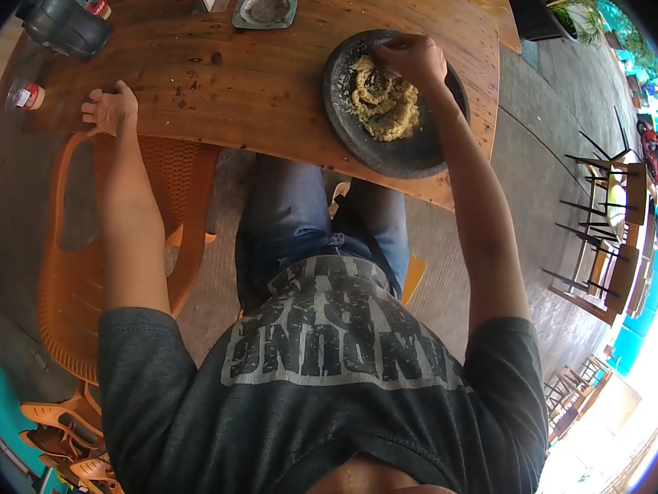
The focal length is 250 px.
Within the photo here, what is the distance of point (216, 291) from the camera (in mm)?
960

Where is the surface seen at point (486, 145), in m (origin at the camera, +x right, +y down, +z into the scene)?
(0.326, -0.206, 0.415)

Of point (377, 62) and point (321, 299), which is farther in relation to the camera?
point (377, 62)

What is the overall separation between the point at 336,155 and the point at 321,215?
136 mm

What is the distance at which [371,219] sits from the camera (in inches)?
20.26

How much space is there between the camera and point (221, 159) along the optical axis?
0.849 metres

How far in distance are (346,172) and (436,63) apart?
0.223 metres

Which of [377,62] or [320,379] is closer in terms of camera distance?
[320,379]

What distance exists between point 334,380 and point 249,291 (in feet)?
0.890

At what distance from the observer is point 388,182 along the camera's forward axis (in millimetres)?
403

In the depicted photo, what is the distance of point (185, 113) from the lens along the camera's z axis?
313mm

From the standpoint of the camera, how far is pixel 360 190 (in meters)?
0.552

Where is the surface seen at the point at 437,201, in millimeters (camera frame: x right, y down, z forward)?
(199, -84, 431)

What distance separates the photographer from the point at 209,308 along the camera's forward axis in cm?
95.6

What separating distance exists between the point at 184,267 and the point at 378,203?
0.436m

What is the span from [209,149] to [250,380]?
46.0 cm

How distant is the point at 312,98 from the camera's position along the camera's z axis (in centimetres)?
35.1

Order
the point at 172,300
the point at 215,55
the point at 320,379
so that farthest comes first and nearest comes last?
the point at 172,300
the point at 215,55
the point at 320,379

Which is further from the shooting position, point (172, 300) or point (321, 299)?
point (172, 300)

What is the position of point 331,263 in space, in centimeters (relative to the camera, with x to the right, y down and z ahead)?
(0.4, 2.6, 39.8)

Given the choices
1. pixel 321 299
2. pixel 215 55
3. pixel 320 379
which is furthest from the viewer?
pixel 215 55

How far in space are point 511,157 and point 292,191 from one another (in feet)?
4.129

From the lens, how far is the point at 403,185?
1.343 ft
